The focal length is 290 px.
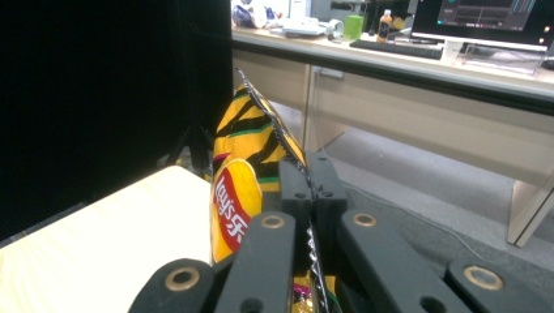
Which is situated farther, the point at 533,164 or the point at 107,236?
the point at 533,164

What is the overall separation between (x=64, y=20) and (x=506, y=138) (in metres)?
1.78

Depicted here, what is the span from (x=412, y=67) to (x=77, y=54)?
1186mm

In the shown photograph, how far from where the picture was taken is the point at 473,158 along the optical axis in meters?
1.31

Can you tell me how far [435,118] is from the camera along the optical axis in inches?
51.97

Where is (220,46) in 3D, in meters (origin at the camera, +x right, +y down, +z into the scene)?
(-0.250, -0.490, 1.253)

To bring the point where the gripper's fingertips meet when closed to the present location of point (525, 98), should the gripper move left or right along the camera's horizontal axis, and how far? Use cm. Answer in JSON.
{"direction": "right", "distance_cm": 63.8}

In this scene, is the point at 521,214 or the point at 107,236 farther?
the point at 521,214

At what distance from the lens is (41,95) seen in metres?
1.00

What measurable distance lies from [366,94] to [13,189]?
5.092 feet

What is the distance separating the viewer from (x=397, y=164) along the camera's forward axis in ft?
6.24

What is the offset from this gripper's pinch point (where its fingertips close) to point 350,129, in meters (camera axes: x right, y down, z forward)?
(0.591, -0.226, 2.185)

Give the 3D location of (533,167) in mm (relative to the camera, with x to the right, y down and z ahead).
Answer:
(1084, 45, 1188)

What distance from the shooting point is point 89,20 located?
1.04 meters

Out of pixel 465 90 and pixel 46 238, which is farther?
pixel 465 90

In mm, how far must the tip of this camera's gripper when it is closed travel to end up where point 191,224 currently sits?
456

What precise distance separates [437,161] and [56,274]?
83.51 inches

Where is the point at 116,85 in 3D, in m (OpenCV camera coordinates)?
(-0.675, -0.303, 1.194)

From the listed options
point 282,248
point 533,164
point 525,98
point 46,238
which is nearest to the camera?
point 282,248

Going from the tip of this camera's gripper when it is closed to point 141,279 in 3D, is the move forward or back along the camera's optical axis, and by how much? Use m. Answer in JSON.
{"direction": "forward", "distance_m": 0.311}

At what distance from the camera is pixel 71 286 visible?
1.349 ft

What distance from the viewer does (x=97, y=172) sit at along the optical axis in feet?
4.14

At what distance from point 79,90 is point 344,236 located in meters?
1.31

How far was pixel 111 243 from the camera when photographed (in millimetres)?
479

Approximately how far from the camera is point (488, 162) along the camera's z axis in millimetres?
1279

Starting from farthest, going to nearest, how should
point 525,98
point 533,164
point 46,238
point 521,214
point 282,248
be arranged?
1. point 521,214
2. point 533,164
3. point 525,98
4. point 46,238
5. point 282,248

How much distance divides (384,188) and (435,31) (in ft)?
2.93
